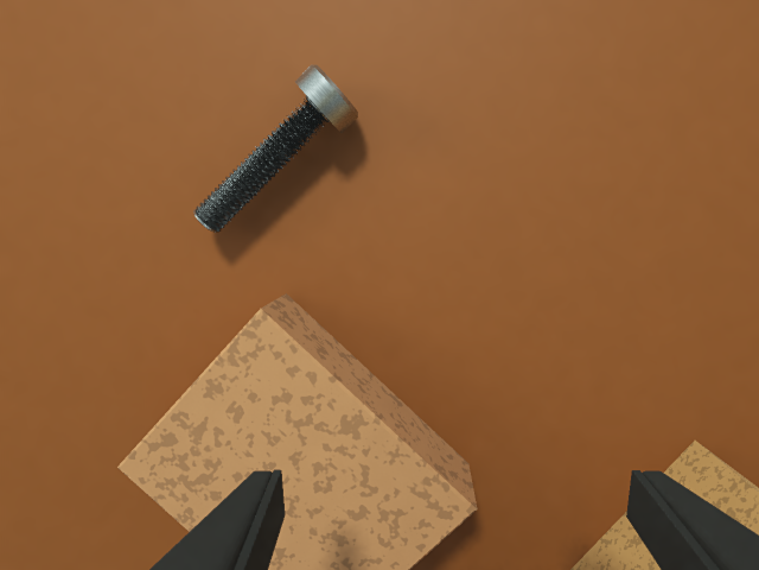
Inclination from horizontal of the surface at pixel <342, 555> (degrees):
0
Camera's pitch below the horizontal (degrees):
80
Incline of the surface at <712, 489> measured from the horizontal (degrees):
90
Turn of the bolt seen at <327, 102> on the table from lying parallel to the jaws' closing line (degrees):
41
